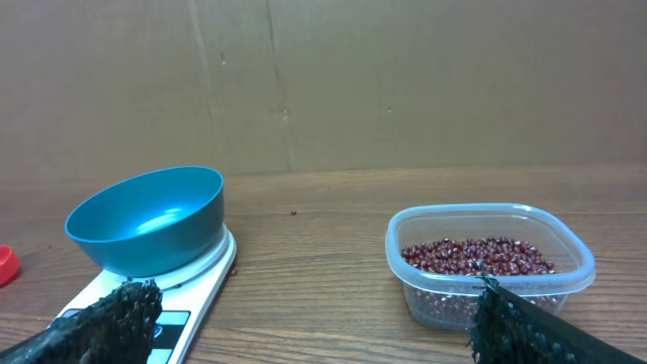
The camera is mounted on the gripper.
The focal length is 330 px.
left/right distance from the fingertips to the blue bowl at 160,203 Approximately 221 millimetres to the left.
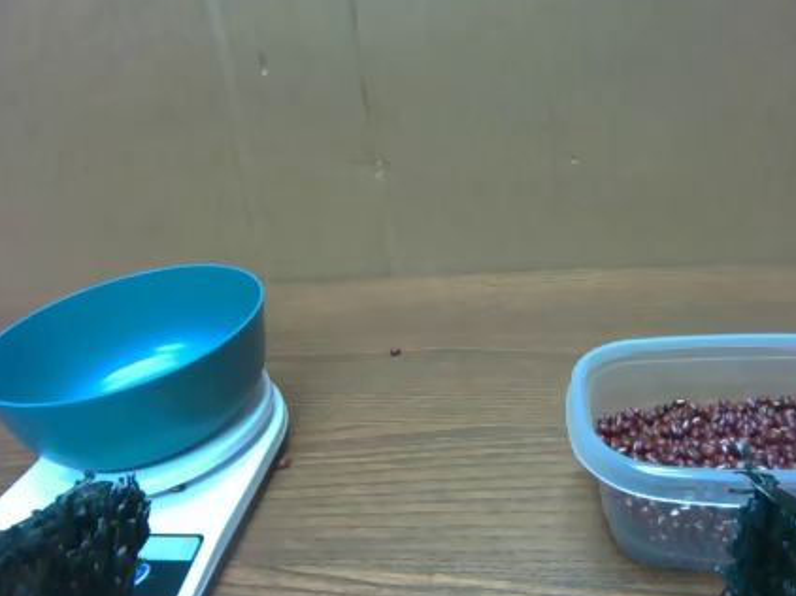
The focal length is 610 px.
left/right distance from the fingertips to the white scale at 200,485 Approximately 141 millimetres to the left.
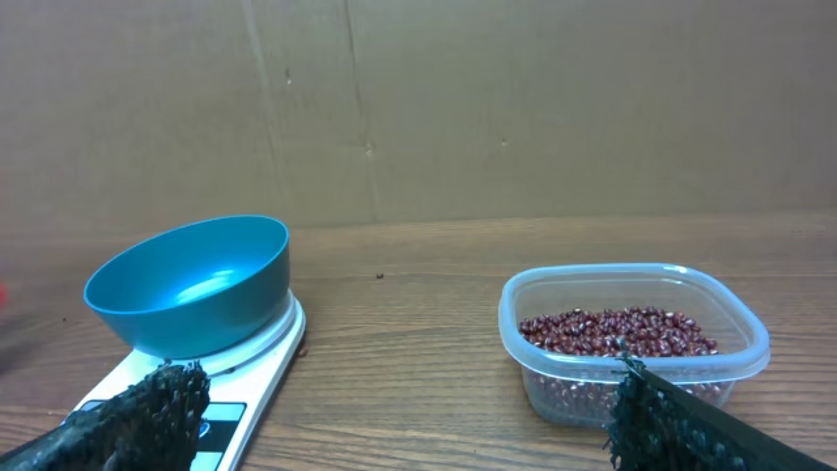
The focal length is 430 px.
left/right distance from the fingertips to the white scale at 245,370 Approximately 141 millimetres to the left.
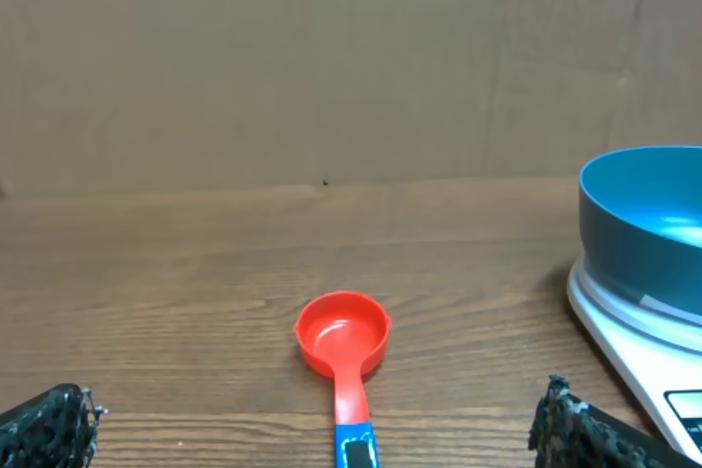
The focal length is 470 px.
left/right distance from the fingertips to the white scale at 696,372 Approximately 225 millimetres to the right.
